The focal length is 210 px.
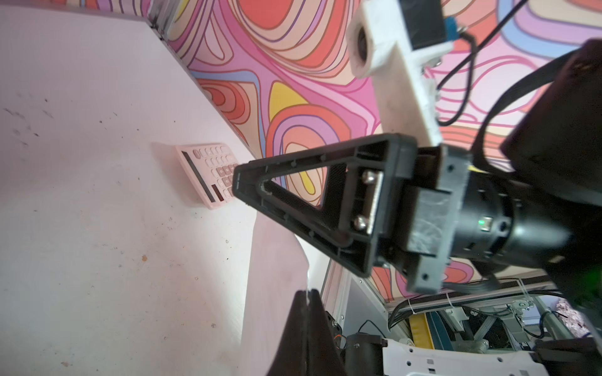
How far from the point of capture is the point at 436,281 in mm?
101

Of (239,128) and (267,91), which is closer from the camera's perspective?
(267,91)

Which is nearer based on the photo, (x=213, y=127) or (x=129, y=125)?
(x=129, y=125)

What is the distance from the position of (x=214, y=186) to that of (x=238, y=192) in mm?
299

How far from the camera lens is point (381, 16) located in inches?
4.58

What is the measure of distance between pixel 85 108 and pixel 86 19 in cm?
18.7

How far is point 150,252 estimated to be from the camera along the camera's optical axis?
0.976ft

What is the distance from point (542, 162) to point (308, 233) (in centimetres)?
13.3

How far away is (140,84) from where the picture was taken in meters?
0.40

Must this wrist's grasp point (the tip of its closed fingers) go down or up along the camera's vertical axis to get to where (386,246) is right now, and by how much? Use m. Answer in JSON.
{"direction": "up", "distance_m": 0.019}

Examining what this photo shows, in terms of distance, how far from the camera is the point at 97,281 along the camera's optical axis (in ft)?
0.82

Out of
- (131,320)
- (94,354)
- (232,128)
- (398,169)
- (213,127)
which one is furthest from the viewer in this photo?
(232,128)

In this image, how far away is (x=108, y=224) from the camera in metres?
0.28

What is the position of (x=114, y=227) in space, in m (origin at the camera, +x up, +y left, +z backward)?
(-0.053, 0.252, -0.280)

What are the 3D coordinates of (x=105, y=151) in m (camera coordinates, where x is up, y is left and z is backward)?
(0.047, 0.292, -0.310)

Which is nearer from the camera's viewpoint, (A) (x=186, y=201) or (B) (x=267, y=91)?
(A) (x=186, y=201)

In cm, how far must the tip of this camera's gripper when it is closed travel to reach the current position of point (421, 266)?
5.9

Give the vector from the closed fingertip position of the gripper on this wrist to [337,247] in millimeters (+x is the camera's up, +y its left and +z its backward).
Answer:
(20, -19, -17)

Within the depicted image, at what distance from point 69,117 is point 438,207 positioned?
450 millimetres

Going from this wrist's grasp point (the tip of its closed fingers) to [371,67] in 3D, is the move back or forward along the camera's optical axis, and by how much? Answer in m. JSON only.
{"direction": "forward", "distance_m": 0.038}

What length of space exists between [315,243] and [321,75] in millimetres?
431

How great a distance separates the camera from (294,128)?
537 mm

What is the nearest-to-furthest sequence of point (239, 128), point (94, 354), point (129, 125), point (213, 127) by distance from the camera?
point (94, 354) < point (129, 125) < point (213, 127) < point (239, 128)

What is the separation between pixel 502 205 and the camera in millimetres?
126

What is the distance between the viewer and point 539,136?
0.11m

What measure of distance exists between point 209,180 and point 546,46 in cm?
60.1

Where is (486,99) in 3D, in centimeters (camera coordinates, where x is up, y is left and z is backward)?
(15.0, -34.3, -39.3)
